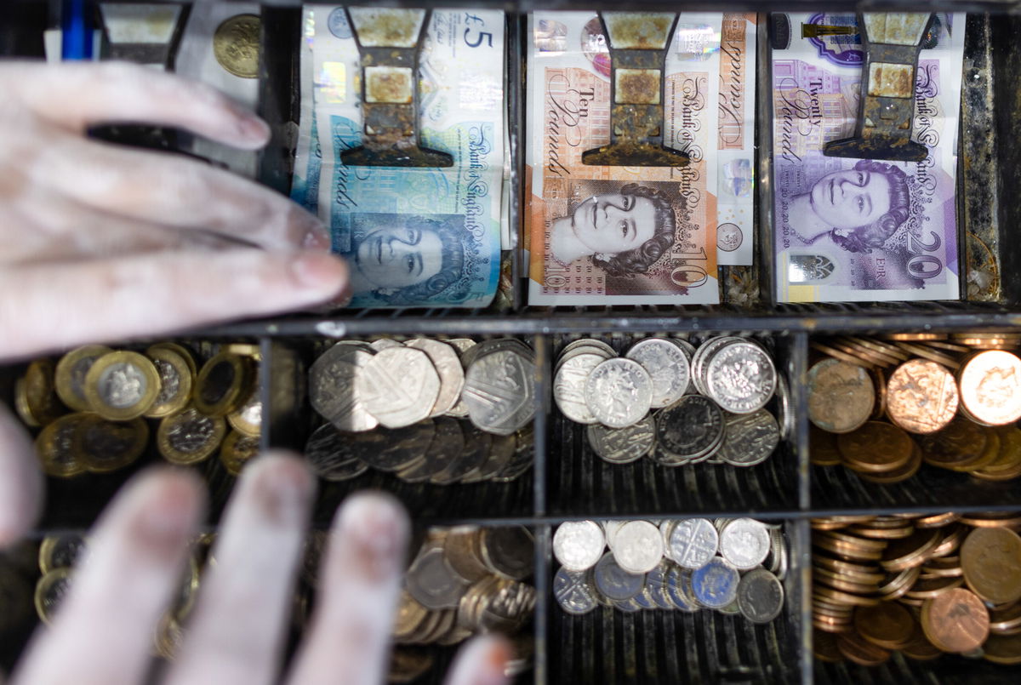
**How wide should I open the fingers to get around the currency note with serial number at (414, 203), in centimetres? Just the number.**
7.1

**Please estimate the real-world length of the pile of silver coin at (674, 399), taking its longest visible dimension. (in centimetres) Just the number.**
8.0

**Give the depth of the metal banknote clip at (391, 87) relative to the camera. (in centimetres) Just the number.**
24.1

